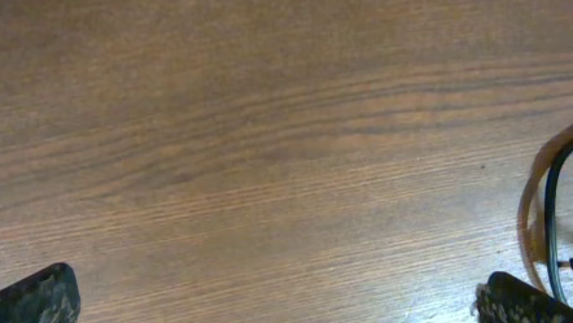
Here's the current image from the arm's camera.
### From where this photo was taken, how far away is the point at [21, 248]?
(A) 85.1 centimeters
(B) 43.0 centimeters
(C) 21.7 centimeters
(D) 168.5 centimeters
C

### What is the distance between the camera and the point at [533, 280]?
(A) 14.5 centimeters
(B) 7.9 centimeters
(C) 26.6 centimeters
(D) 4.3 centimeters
C

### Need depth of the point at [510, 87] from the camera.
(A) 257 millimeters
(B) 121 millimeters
A

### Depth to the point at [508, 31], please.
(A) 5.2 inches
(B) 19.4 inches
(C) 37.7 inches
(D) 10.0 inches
D

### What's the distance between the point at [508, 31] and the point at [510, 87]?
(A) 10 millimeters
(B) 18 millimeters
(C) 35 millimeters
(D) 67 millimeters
C

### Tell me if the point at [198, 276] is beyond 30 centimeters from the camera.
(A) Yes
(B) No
B

